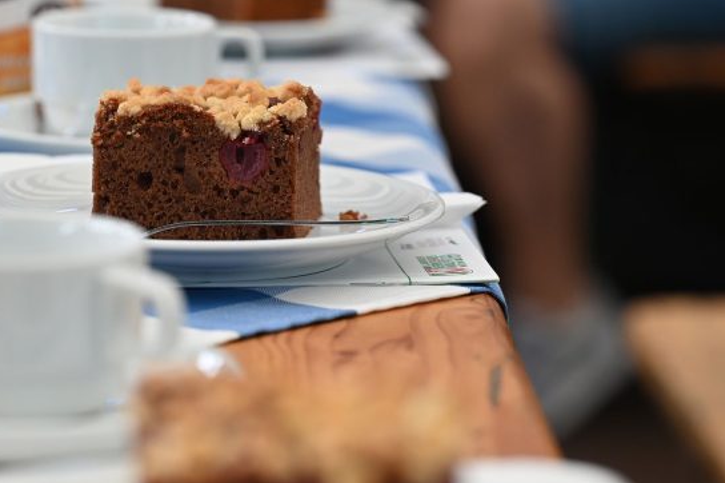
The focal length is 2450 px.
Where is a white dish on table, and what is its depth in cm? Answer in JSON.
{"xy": [223, 255], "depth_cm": 88.8}
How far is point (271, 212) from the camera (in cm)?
94.6
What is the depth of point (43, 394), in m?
0.746
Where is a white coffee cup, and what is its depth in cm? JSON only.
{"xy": [20, 314], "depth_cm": 73.6}
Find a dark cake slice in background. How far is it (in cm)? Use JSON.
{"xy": [209, 156], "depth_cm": 94.1}
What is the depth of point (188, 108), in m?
0.938
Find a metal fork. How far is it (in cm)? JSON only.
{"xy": [279, 222], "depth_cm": 92.5}
